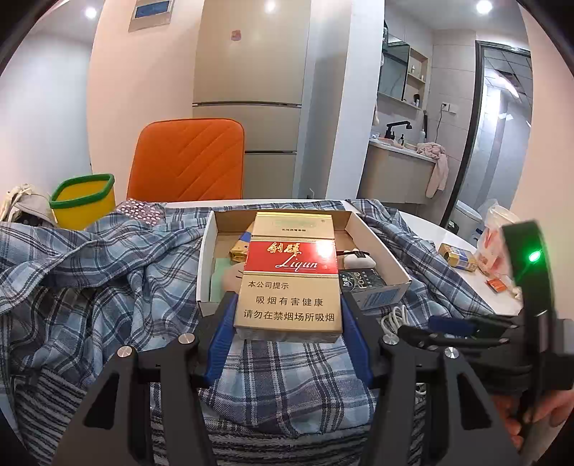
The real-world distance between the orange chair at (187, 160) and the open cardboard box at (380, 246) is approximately 47.5 centimetres.
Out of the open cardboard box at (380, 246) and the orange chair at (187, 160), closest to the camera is the open cardboard box.
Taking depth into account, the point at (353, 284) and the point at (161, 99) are 157.6 centimetres apart.
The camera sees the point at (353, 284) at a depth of 25.1 centimetres.
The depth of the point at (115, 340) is 16.2 centimetres.
